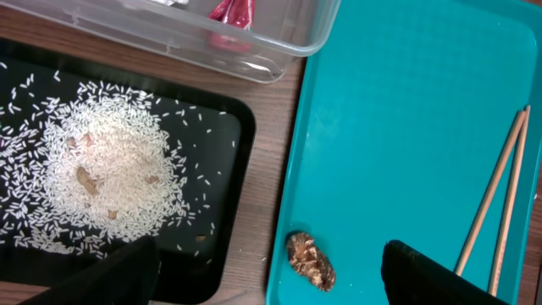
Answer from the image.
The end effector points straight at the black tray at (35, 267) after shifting 212 millimetres to the left and 127 millimetres down.
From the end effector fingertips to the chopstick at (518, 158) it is 386 millimetres.
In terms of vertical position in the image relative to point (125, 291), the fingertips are further up.
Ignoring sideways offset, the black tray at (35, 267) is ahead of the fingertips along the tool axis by 103 millimetres.
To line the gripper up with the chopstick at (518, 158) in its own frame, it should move 302 millimetres to the right and 79 millimetres down.
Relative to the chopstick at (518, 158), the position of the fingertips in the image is lower.
